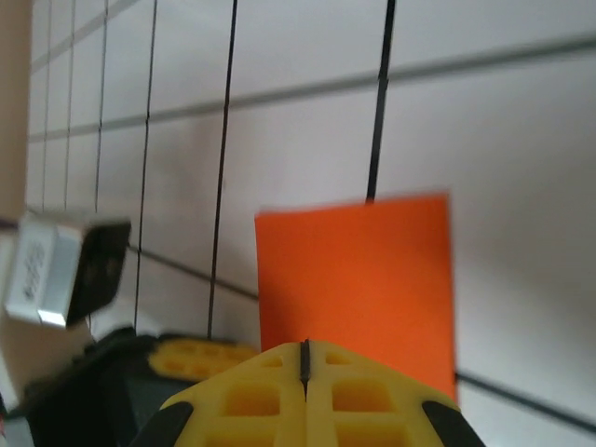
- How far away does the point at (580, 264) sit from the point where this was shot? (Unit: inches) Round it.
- It's 4 inches away.
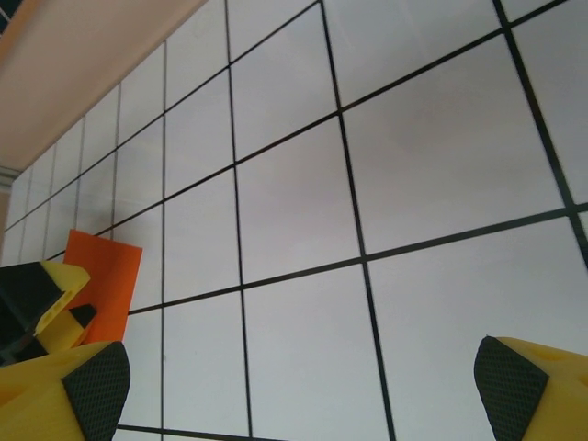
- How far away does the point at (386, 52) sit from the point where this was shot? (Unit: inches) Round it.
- It's 9 inches away.
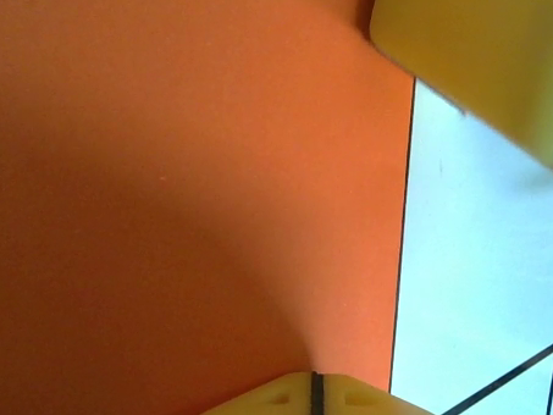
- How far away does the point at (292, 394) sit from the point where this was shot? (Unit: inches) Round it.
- It's 3 inches away.
